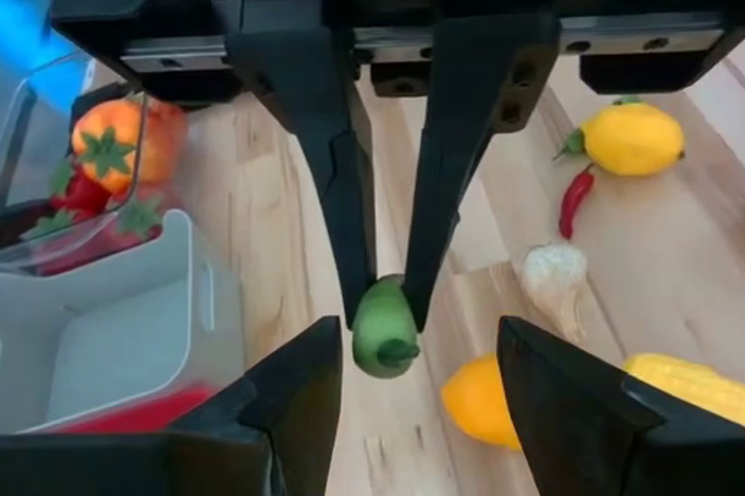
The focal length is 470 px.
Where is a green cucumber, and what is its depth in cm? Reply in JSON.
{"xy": [387, 350], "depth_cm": 9.8}
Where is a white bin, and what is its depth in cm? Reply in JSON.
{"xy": [89, 340], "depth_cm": 40.5}
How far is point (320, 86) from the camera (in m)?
0.12
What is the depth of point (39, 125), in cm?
51.0
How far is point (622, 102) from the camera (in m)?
0.36
